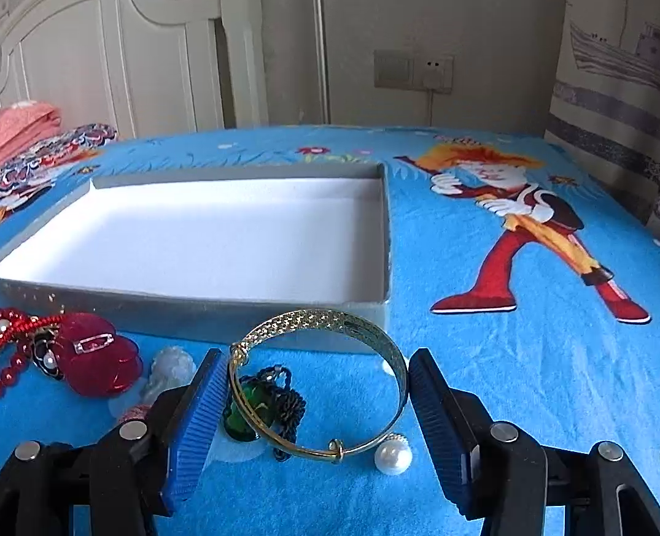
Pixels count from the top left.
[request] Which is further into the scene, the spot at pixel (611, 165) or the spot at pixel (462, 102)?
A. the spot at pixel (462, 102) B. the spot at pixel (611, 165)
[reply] A.
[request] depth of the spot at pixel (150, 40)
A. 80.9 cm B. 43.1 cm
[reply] A.
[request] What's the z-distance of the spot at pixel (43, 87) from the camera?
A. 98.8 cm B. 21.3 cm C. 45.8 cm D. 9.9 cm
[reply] A.
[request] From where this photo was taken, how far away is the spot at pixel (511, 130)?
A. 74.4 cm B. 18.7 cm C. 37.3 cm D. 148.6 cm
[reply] A.
